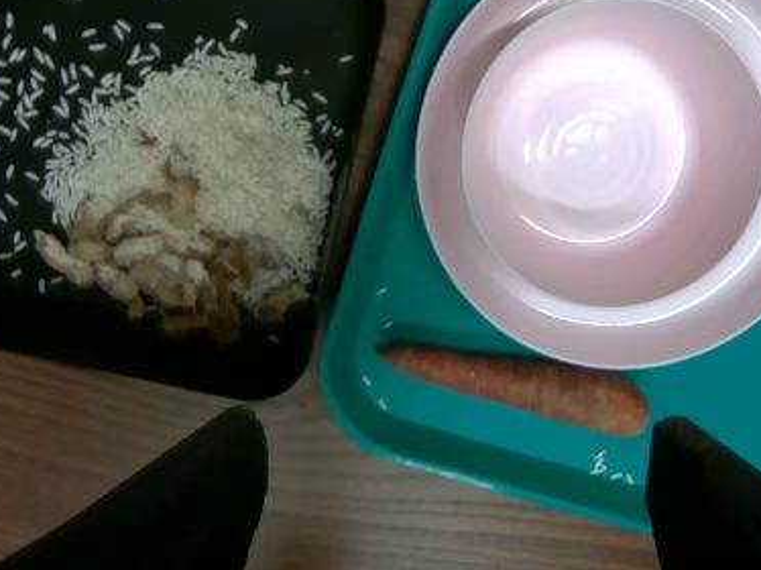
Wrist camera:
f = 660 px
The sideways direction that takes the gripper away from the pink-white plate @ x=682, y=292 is left.
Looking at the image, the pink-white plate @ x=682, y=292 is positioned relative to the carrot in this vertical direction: up.
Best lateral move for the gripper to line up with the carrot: right.
